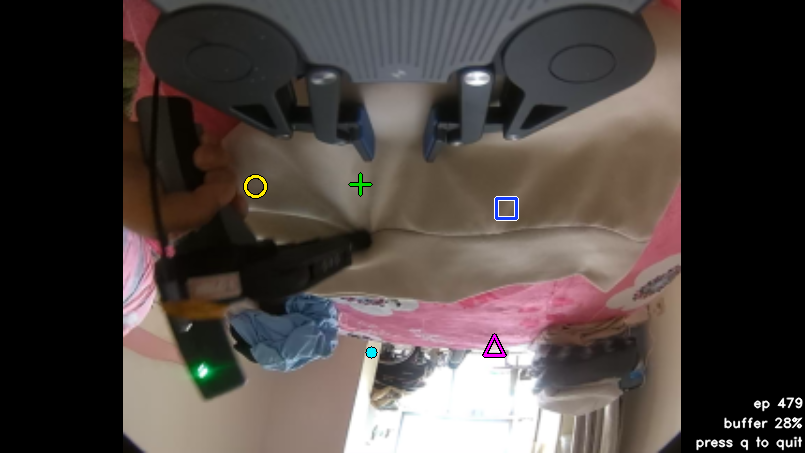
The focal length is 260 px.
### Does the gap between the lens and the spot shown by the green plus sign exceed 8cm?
yes

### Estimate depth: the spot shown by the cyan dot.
It's roughly 176.9cm from the lens.

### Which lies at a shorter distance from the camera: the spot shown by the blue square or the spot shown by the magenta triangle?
The spot shown by the blue square is closer.

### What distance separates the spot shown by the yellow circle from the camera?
16.9cm or so.

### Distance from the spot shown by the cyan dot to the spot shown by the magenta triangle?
approx 137.8cm

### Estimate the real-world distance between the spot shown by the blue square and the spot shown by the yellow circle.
Straight line: 17.4cm.

